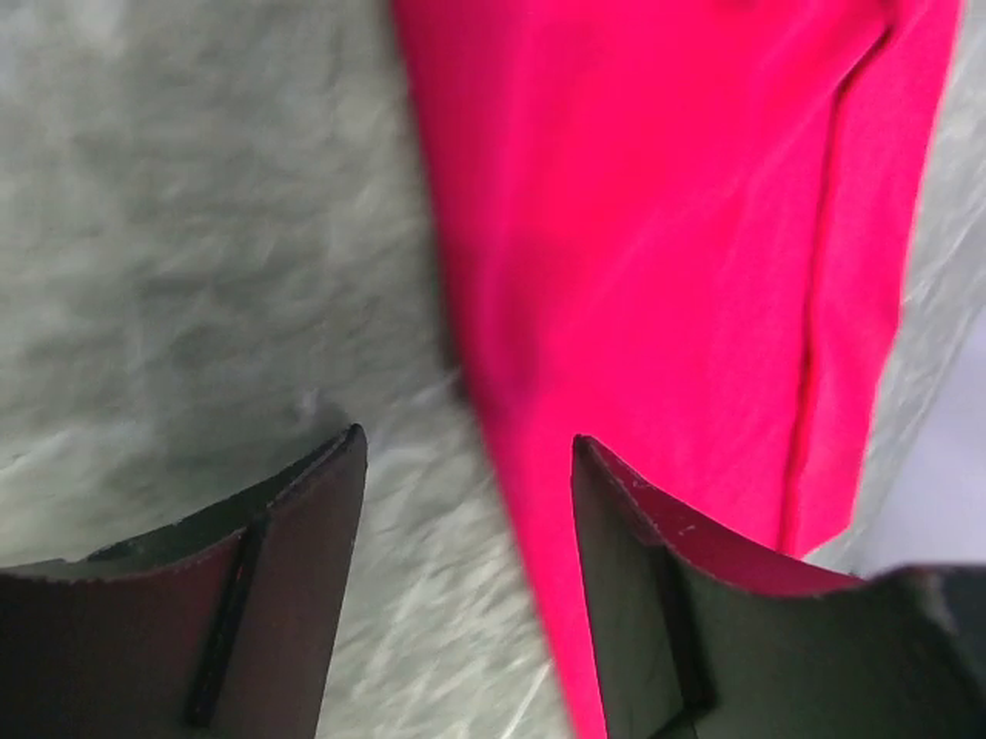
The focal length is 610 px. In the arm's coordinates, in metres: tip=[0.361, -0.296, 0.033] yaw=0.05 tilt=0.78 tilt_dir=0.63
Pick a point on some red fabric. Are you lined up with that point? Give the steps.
Red fabric: at (675, 183)
Spot straight below the gripper: (422, 411)
Gap right in the image ≈ 0.078 m
Gap up in the image ≈ 0.054 m
Image right, in the arm's axes = (cos(yaw), sin(yaw)) = (cos(0.05), sin(0.05)) = (0.999, 0.050)
Image up, in the arm's axes = (-sin(yaw), cos(yaw)) = (-0.050, 0.999)
Move = gap right × image right + gap up × image up = 0.078 × (0.999, 0.050) + 0.054 × (-0.050, 0.999) = (0.075, 0.058) m
Target = tip + move = (0.361, -0.296) + (0.075, 0.058) = (0.436, -0.238) m
Distance to move = √(0.075² + 0.058²) = 0.095 m
Lined up (within 0.02 m)? 0.095 ≥ 0.02, so no
